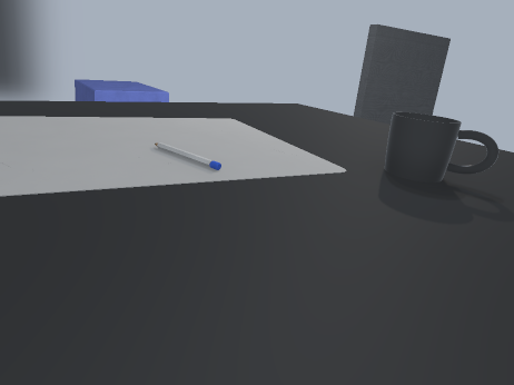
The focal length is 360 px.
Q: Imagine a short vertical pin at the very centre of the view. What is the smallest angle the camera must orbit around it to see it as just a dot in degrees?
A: 69
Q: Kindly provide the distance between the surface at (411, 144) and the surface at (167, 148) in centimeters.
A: 27.1
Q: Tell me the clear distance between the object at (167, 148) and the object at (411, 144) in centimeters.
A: 20.0
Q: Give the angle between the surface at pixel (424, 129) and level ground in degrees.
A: 89
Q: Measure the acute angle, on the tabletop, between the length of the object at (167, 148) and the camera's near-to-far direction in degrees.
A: 54
